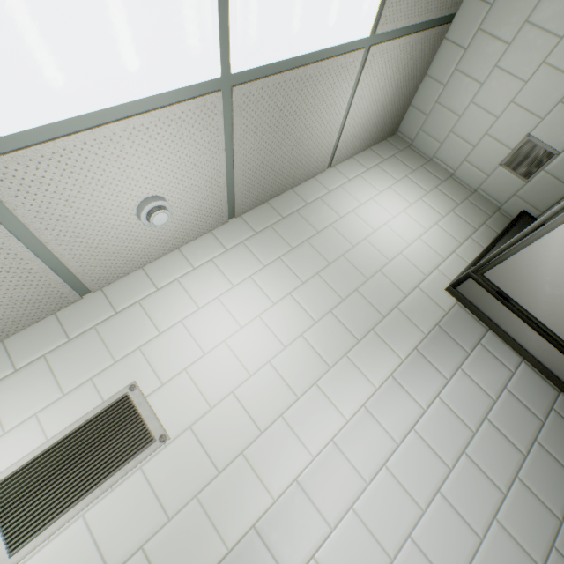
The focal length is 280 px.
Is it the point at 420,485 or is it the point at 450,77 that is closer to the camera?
the point at 420,485

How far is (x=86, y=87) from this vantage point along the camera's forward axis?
3.05 ft

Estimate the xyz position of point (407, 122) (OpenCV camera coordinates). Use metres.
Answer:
(1.20, -1.52, 2.69)

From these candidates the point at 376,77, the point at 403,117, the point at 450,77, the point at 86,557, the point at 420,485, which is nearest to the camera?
the point at 86,557

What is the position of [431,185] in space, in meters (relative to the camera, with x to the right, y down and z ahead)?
(1.33, -0.86, 2.50)

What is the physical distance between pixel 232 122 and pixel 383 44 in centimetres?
114

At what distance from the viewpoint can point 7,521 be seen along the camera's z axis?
1.12 metres

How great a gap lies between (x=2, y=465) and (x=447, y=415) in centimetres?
214

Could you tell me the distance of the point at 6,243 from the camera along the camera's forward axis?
111 cm

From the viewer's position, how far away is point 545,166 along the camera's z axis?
6.92 ft

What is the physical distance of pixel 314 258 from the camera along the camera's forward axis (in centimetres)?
195

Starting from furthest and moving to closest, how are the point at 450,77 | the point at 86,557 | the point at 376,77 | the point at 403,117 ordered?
1. the point at 403,117
2. the point at 450,77
3. the point at 376,77
4. the point at 86,557

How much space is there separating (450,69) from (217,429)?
304cm

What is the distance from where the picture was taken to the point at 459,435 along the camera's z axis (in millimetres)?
1510

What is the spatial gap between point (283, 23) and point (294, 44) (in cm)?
12

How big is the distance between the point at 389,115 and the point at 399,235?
1125 millimetres

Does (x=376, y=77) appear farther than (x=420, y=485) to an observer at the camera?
Yes

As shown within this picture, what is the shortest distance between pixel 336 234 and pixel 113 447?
1790mm

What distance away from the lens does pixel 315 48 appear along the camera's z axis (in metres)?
1.42

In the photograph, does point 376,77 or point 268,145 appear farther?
point 376,77

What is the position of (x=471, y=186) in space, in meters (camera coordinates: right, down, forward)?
(1.72, -0.87, 2.56)

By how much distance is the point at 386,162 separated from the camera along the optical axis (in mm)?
2578

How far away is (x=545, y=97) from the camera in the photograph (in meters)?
1.92
